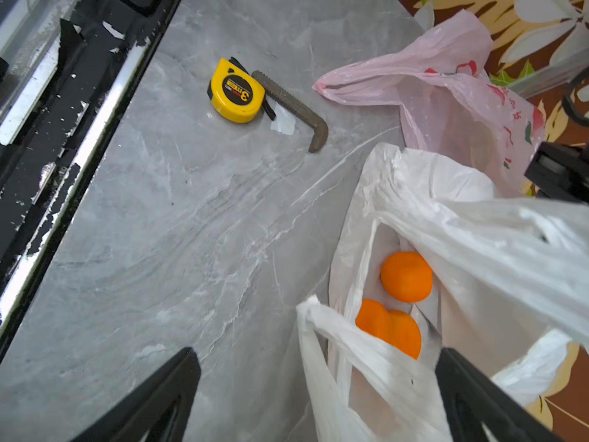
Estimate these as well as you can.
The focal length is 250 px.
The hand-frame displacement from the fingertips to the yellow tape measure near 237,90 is 9.5 cm to the left, 8.6 cm up and 25.6 cm forward.
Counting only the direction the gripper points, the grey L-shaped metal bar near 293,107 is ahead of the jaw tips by 31.2 cm.
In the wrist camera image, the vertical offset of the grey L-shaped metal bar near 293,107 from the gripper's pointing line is 6.5 cm up.
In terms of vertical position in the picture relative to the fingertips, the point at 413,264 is further up.
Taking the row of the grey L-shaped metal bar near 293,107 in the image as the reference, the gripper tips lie below it.
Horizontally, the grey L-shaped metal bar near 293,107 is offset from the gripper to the left.
